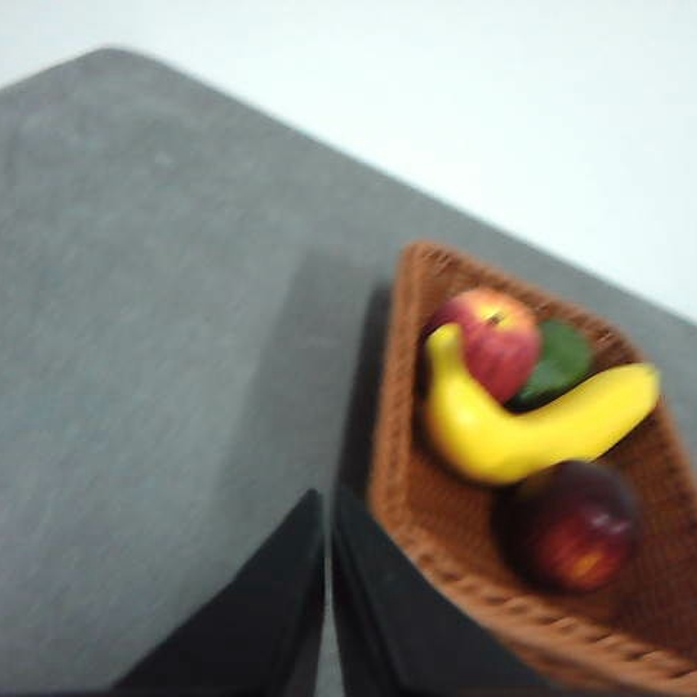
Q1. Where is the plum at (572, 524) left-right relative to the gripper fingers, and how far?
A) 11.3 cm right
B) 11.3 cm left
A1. A)

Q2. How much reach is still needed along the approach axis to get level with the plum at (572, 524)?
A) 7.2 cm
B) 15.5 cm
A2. B)

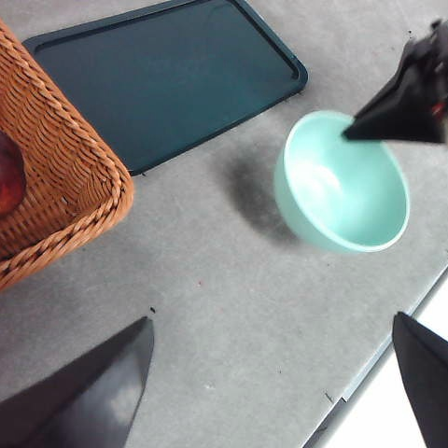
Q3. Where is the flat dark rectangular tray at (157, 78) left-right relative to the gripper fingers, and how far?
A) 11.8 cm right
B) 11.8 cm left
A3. B)

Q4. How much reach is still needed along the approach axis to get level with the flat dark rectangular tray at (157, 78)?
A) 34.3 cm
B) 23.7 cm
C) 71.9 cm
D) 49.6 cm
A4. A)

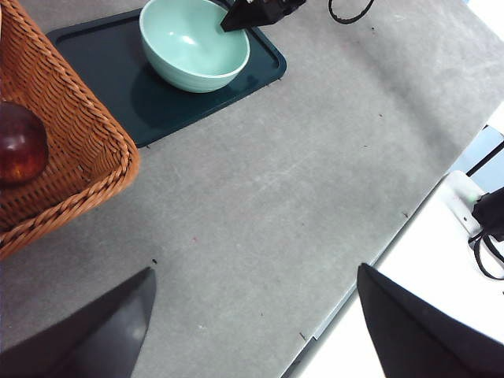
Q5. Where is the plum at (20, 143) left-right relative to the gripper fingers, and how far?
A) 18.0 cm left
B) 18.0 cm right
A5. A)

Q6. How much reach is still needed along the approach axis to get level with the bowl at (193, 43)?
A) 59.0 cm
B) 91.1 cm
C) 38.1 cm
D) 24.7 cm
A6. C)

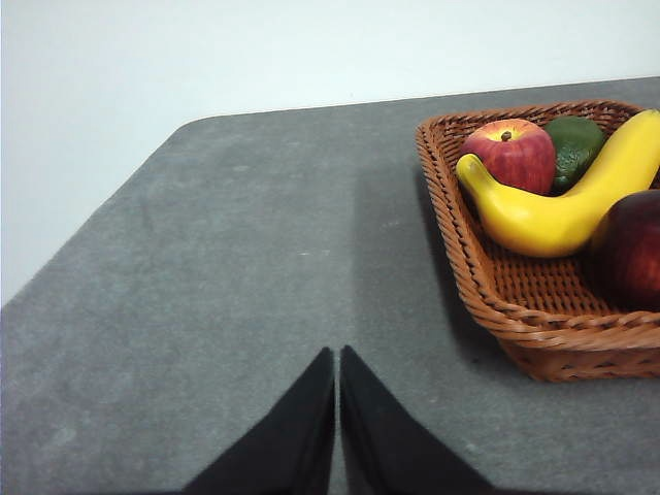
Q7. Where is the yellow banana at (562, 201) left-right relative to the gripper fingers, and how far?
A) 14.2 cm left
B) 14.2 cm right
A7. B)

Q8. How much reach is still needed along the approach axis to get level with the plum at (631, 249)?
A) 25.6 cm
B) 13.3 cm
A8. B)

